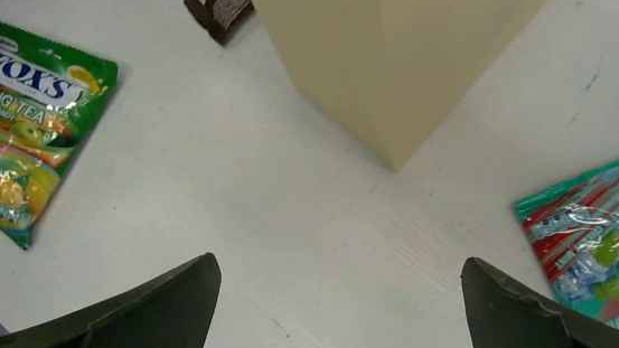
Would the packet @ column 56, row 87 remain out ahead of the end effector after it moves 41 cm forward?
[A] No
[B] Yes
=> A
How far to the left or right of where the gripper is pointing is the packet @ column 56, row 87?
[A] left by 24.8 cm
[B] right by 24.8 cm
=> A
